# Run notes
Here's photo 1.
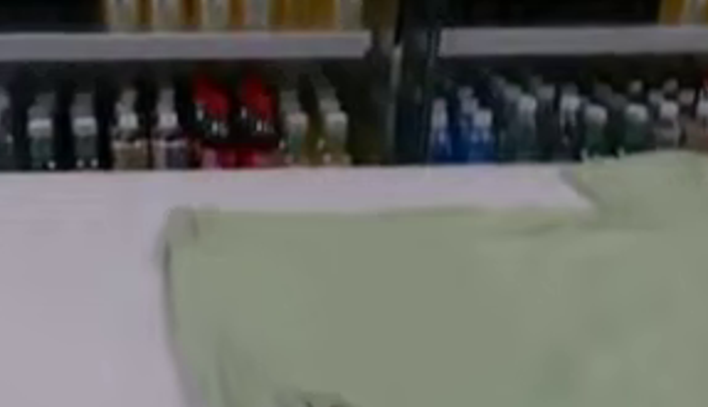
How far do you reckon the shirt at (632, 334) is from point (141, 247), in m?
0.317 m.
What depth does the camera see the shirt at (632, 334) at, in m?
0.501 m.
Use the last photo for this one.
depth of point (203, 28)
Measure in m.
1.315 m.
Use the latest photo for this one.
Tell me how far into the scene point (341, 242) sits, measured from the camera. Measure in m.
0.559 m.
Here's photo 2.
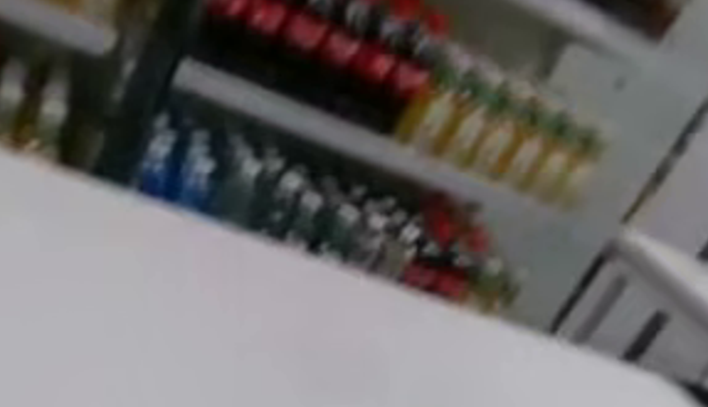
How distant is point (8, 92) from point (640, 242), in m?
1.123 m.
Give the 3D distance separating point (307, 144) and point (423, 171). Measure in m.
0.292 m.
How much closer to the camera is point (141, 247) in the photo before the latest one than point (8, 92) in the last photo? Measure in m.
0.681 m.
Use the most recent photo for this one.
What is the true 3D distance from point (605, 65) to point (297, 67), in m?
0.748 m.
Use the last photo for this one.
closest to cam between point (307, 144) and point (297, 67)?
Point (297, 67).
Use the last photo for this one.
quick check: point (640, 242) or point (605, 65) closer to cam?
Point (640, 242).
